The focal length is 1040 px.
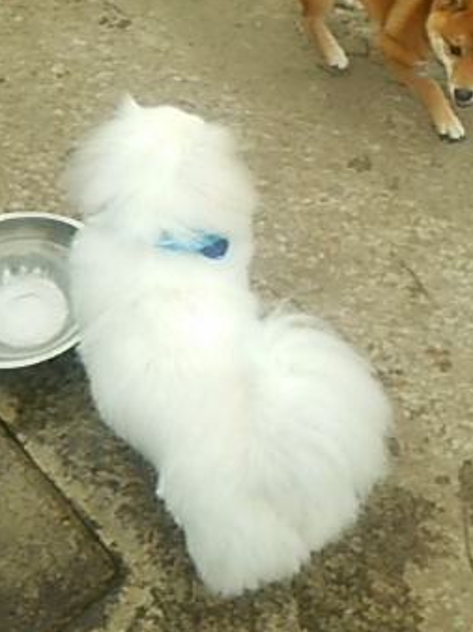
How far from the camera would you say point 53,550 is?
7.75ft

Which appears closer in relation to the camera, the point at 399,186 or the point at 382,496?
the point at 382,496

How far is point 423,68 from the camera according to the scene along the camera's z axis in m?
3.37

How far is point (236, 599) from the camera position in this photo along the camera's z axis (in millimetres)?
2310

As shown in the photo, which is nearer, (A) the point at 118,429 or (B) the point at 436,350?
(A) the point at 118,429

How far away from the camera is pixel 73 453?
251 centimetres

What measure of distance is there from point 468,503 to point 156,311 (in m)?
0.92

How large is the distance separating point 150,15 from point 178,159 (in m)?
1.64

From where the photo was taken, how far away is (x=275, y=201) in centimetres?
299

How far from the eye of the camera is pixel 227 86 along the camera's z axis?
325 centimetres

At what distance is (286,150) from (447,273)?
2.07ft

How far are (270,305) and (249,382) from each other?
79cm

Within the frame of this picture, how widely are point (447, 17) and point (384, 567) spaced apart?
146 cm

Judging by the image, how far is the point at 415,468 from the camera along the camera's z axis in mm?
2500

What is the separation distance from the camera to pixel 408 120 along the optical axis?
10.5 feet

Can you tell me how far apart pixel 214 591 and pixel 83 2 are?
2.07m

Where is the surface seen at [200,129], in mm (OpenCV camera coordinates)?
(-70, -363, 2020)

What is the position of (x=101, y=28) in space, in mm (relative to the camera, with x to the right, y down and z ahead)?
(-445, -946, 3392)

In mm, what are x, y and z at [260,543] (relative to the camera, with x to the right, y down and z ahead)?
(48, 436, 2057)

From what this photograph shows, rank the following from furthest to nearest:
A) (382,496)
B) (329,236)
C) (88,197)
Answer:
(329,236), (382,496), (88,197)

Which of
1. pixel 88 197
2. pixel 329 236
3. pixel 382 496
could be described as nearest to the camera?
pixel 88 197

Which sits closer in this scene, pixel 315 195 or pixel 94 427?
pixel 94 427

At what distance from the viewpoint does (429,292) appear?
2801 mm
